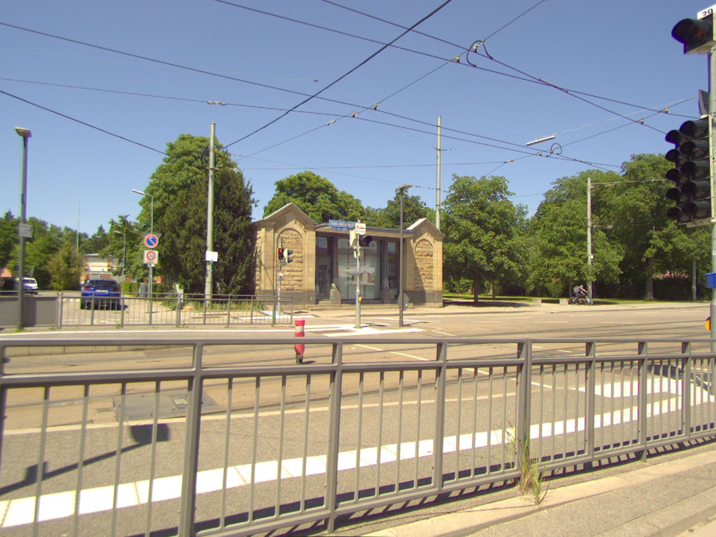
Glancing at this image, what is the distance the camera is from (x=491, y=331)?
13.2m

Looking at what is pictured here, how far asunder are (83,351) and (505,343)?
9320 millimetres

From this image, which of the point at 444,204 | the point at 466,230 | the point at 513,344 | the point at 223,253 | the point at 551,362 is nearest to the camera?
the point at 551,362

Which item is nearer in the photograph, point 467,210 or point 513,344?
point 513,344

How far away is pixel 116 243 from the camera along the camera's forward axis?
56.8 metres

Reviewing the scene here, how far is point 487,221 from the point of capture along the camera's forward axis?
102ft

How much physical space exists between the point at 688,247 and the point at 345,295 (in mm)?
35171

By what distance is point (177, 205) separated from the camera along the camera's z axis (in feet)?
73.5

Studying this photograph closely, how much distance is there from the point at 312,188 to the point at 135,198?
16.4 m

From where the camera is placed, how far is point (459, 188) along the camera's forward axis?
1284 inches

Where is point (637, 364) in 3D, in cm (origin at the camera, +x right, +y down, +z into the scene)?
(514, 169, 832)

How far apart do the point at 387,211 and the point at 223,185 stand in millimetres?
18845

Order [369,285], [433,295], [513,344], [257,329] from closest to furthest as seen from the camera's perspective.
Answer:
[513,344], [257,329], [369,285], [433,295]

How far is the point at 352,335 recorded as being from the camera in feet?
39.0

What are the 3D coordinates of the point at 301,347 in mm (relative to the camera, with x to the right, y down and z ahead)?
(-1260, 1675, 9659)

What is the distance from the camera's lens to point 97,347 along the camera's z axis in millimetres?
8946

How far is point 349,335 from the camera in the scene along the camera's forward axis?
11948 millimetres

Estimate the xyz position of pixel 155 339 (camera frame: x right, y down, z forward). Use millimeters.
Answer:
(-4498, 1510, 9611)

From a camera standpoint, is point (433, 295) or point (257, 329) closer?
point (257, 329)

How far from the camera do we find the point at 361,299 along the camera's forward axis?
25.6 meters

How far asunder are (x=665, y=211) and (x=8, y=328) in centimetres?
1328

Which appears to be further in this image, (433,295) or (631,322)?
(433,295)

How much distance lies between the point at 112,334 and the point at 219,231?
13.0 meters
